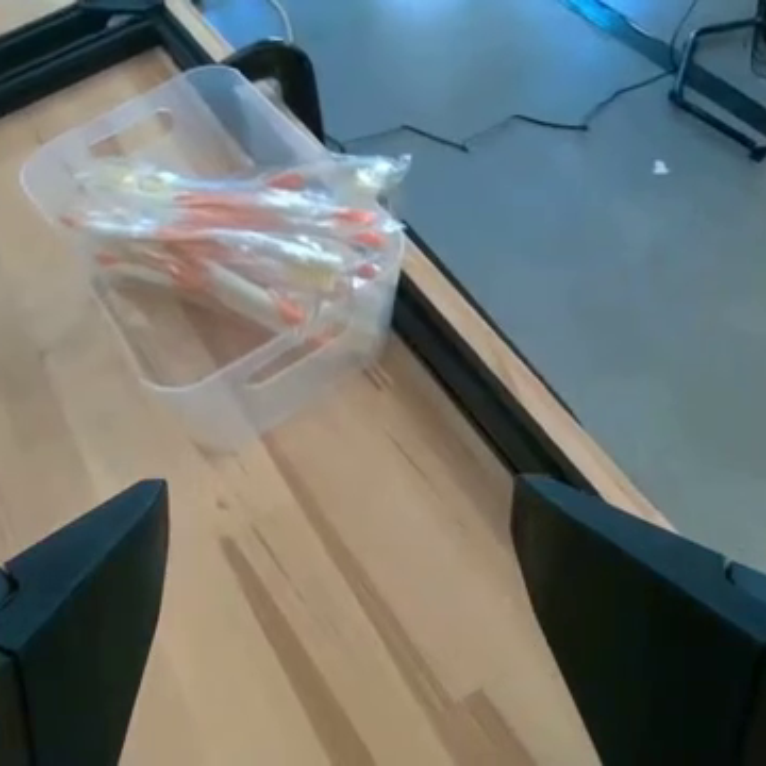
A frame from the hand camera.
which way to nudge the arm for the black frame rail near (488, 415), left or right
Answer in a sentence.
To line up with the black frame rail near (488, 415), the gripper must shift right.
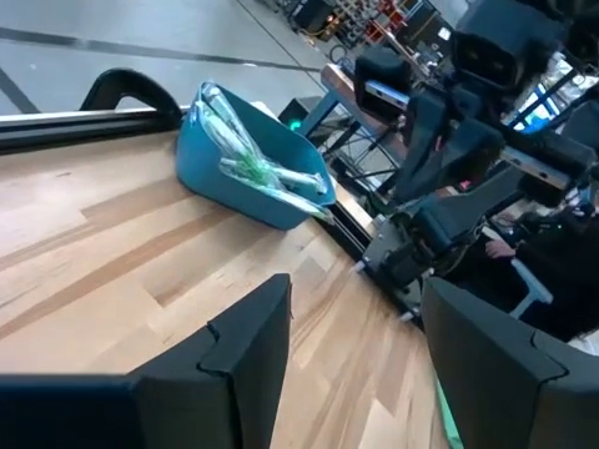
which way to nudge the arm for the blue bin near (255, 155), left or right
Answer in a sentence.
To line up with the blue bin near (255, 155), the gripper must shift left.
